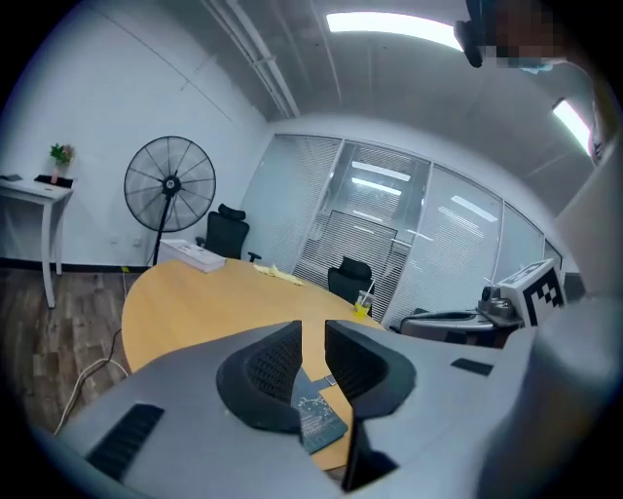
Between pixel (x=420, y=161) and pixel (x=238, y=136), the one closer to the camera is pixel (x=420, y=161).
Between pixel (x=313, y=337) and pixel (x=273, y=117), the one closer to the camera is pixel (x=313, y=337).
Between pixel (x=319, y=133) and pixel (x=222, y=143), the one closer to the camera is pixel (x=222, y=143).
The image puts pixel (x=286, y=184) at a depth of 1.74 meters.
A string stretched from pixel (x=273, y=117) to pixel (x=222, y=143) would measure 1.12 meters.
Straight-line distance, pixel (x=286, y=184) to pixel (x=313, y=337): 1.74 meters.
